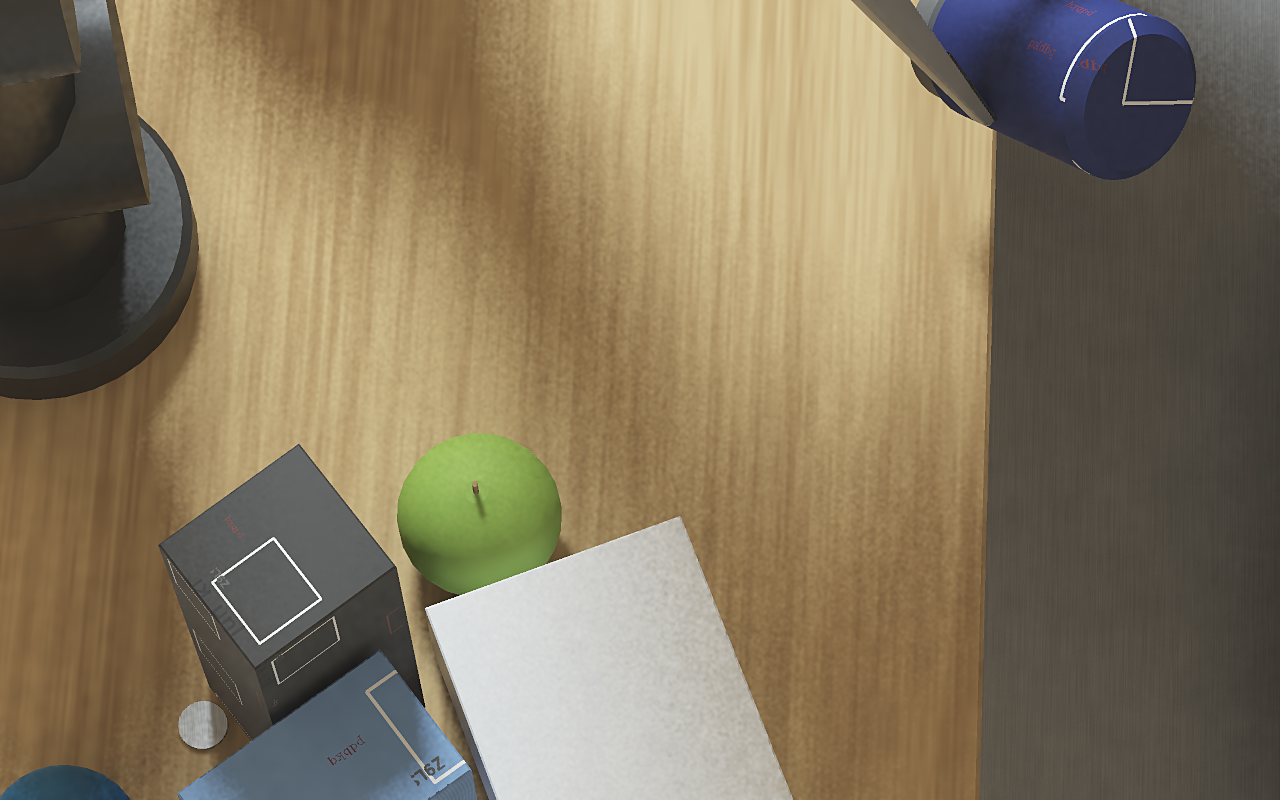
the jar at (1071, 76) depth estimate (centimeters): 192
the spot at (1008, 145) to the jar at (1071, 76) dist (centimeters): 105
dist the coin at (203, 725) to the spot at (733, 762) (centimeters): 24
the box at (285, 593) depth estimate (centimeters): 180
